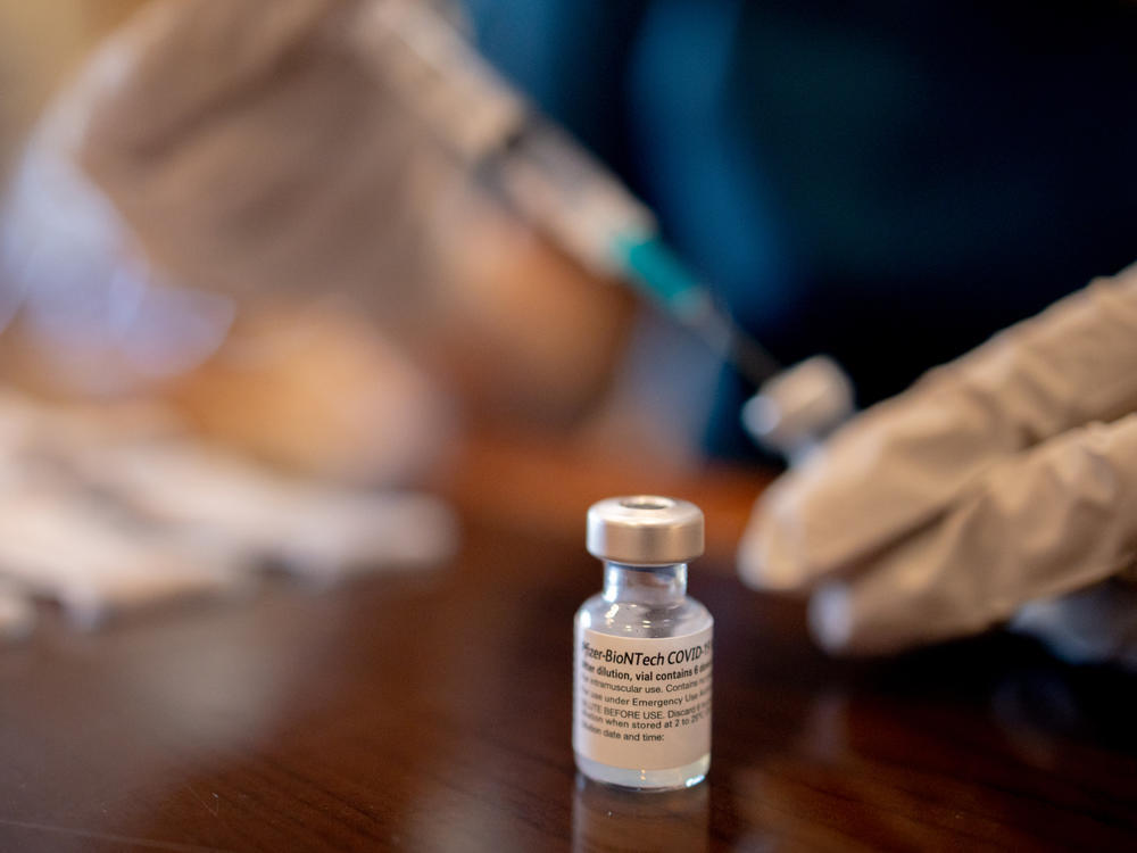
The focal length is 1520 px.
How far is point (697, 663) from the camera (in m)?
0.181
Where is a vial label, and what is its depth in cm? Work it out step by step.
Position in the image: (642, 700)
Opposite edges: (573, 700), (710, 698)
Size in the image = sqrt((710 - 573)**2 + (700 - 698)**2) = 137 px
Physical size ~ 1.6 cm
Distance = focal length * physical size / size in the image = 1520 * 1.6 / 137 = 17.8 cm
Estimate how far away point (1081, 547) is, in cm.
19.2
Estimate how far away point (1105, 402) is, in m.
0.200
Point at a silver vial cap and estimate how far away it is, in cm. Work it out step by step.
Position in the image: (645, 530)
Opposite edges: (588, 528), (702, 531)
Size in the image = sqrt((702 - 588)**2 + (531 - 528)**2) = 114 px
Physical size ~ 1.3 cm
Distance = focal length * physical size / size in the image = 1520 * 1.3 / 114 = 17.3 cm
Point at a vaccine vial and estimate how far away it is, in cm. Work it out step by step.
Position in the image: (642, 649)
Opposite edges: (642, 788), (645, 495)
Size in the image = sqrt((645 - 642)**2 + (788 - 495)**2) = 293 px
Physical size ~ 3.5 cm
Distance = focal length * physical size / size in the image = 1520 * 3.5 / 293 = 18.2 cm
